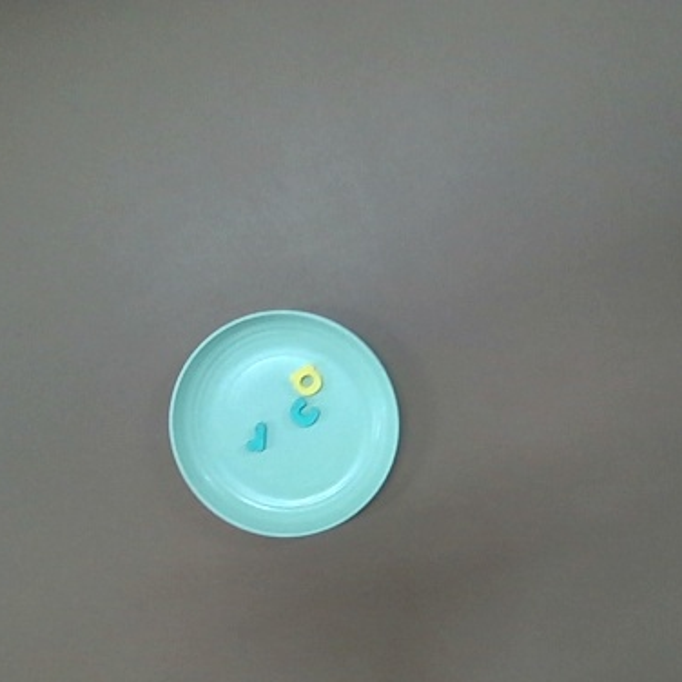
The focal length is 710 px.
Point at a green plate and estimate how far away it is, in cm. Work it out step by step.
Position in the image: (231, 499)
Endpoints: (169, 424), (399, 424)
Size in the image = 399 - 169 = 230 px
Real size ≈ 19.7 cm
Depth = focal length * real size / size in the image = 710 * 19.7 / 230 = 60.8 cm
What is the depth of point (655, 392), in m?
0.63
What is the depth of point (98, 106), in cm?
58.4
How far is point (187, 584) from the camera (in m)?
0.66
